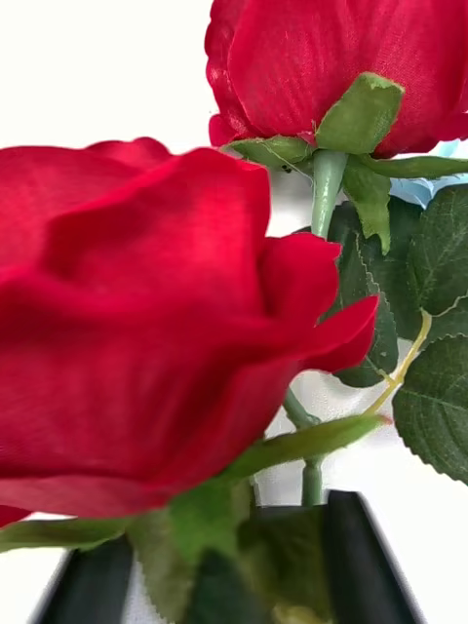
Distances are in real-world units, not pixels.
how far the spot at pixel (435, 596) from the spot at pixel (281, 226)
Roughly 148 mm.
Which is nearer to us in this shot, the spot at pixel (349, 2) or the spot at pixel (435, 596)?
The spot at pixel (349, 2) is closest.
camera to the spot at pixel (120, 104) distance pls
That's 123 mm.
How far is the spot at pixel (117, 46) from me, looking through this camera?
The depth is 125 mm.
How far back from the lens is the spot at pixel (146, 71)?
It's about 127 mm away.
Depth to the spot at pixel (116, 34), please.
Somewhere near 125 mm.
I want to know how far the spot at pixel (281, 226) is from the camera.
138 mm or so.
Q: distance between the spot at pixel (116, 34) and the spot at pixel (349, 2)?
That's roughly 84 mm.
